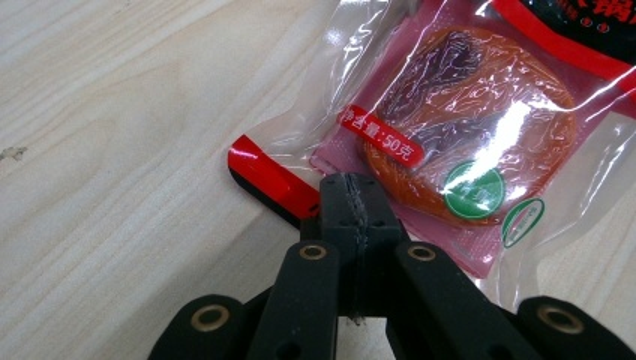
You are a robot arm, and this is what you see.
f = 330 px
camera range to pixel <525, 15>: 4 inches
distance between the glossy plastic snack packet seen at <450, 135> and pixel <576, 192>: 3 inches
farthest of the glossy plastic snack packet seen at <450, 135> and pixel <246, 50>: pixel <246, 50>
distance camera to pixel <213, 174>: 4 inches
nearer the camera, pixel <576, 192> or pixel <479, 275>: pixel <479, 275>
point-to-point distance pixel <213, 174>–pixel <479, 275>: 4 inches
measured depth of pixel <254, 44>: 5 inches
camera range to pixel <567, 237>: 5 inches
